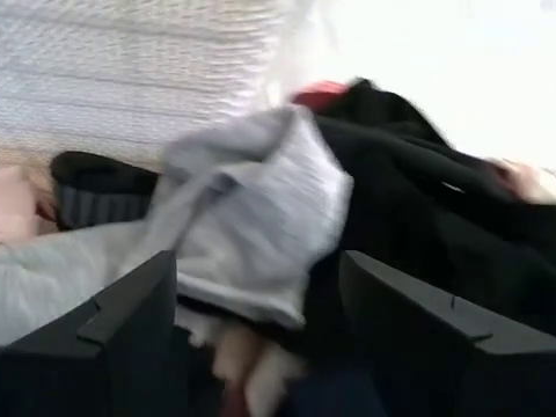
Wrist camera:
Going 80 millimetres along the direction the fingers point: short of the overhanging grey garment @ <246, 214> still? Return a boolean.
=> false
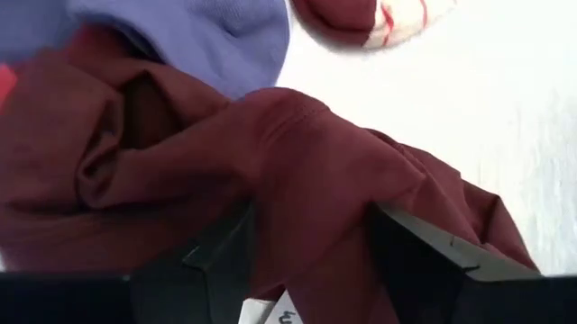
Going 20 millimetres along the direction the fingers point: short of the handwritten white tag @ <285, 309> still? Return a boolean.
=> false
